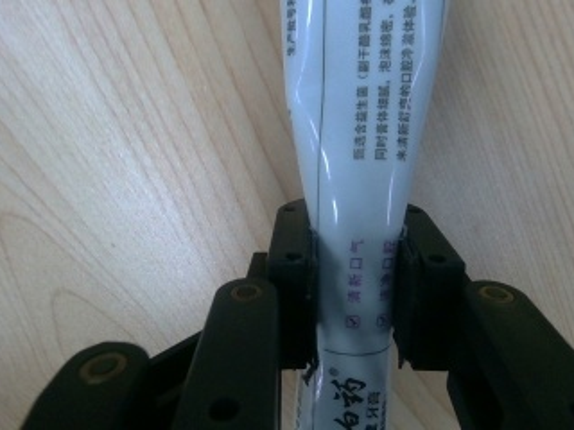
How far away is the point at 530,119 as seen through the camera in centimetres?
13.0

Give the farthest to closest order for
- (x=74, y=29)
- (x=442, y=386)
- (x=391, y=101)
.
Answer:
(x=442, y=386) > (x=74, y=29) > (x=391, y=101)

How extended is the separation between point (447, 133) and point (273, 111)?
59mm

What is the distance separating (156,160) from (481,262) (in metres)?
0.12

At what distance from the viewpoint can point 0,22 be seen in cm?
11.9

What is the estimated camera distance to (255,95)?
0.13 meters

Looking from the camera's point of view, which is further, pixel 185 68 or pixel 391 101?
pixel 185 68

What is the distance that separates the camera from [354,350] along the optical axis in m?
0.09

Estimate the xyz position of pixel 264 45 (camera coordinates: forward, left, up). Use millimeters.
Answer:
(123, 7, 53)

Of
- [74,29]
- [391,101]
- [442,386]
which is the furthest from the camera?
[442,386]

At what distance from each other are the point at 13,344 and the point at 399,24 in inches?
6.02

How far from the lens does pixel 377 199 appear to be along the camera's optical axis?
0.266 ft

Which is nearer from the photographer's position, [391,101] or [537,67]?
[391,101]

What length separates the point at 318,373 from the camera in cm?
9.2

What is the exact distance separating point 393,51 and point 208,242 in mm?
86

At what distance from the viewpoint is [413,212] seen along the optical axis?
0.317 feet

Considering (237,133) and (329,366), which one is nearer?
(329,366)

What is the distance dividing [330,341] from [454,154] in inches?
3.18

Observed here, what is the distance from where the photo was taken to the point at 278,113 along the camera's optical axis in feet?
0.42

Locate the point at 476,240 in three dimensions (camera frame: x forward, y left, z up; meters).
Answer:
(0.137, -0.068, -0.009)

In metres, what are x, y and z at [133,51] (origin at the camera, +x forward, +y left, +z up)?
(0.122, 0.047, 0.050)

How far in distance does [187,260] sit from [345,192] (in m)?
0.07

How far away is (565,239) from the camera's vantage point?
138 mm
